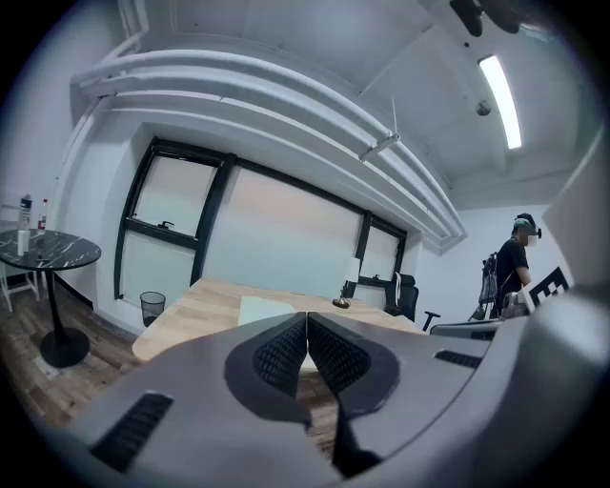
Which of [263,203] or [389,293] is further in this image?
[389,293]

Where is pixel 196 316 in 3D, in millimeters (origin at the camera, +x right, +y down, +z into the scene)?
(-378, 254, 400)

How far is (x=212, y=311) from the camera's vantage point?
0.475 m

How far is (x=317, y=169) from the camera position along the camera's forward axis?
1135mm

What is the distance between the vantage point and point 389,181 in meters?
1.273

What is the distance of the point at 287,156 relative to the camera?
1.035 meters

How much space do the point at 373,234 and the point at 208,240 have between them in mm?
1809

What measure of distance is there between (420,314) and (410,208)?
1.658 m

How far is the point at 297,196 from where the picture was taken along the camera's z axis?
1.400 m

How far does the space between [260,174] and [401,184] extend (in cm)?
138.7

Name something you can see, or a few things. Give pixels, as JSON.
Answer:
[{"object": "wastebasket", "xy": [151, 308]}]

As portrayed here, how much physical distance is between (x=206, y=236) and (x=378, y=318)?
1442 millimetres

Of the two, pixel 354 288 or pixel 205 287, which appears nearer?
pixel 205 287

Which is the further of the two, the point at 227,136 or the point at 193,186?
the point at 193,186

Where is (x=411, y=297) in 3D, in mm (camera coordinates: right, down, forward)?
(1373, 698, 1560)

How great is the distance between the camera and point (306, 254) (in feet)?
4.757

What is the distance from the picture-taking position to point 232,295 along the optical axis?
674 mm

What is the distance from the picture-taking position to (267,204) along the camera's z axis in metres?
1.299
